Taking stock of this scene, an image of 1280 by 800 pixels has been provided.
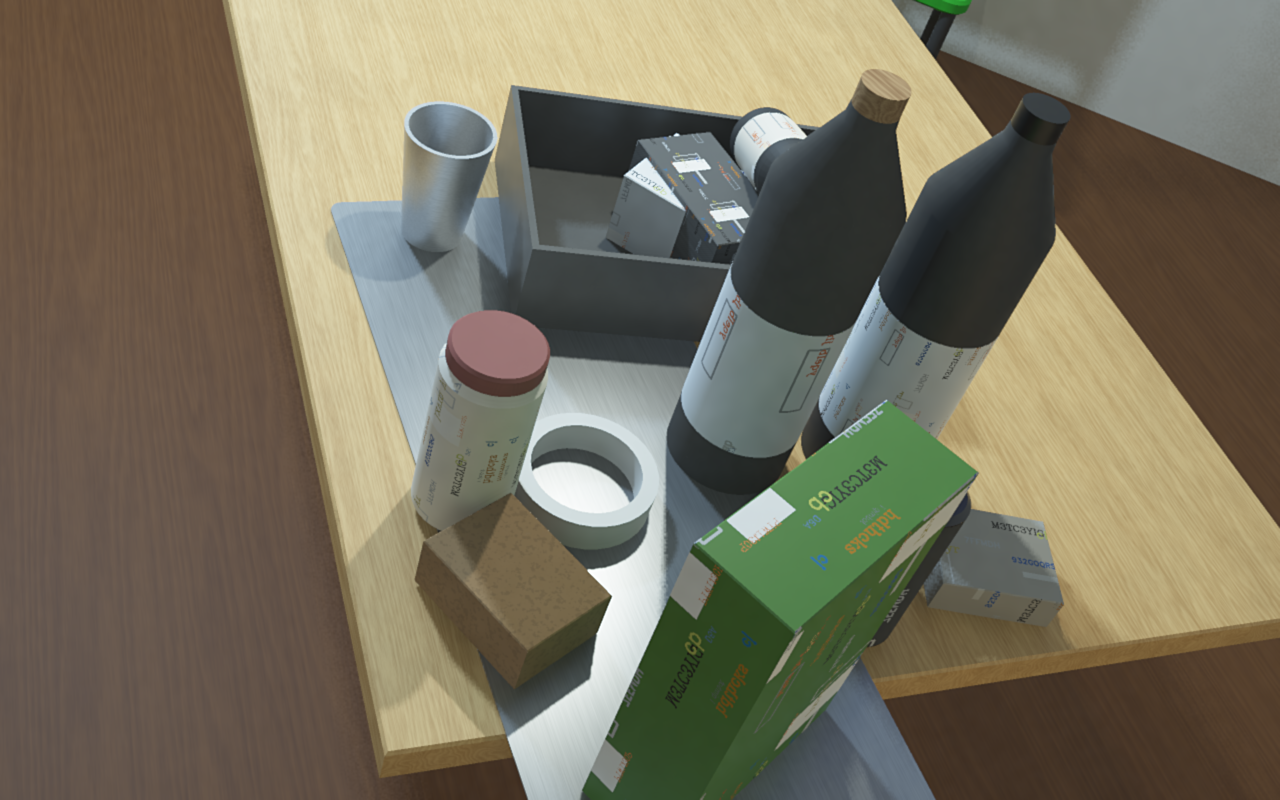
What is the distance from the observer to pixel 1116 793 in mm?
1987

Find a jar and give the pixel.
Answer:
[479, 415]

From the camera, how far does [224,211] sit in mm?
2356

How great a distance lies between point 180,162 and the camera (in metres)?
2.414

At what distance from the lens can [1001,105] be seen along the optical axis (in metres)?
3.296

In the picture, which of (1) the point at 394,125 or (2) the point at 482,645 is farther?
(1) the point at 394,125

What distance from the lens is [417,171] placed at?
100.7cm

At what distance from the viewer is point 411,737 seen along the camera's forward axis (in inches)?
30.65

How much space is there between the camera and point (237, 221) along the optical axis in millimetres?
2347

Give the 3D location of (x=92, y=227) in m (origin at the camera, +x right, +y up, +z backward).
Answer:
(-0.886, 0.279, -2.251)

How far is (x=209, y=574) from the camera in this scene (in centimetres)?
185.7

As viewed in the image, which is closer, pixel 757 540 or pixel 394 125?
pixel 757 540

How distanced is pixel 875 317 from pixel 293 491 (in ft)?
4.154

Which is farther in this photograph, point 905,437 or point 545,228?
point 545,228

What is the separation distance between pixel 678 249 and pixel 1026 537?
34.1cm

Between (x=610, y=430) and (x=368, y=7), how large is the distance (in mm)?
555

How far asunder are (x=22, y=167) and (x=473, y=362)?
1.819 metres

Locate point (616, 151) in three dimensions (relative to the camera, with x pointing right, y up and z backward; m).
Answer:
(-0.020, 0.209, -1.168)
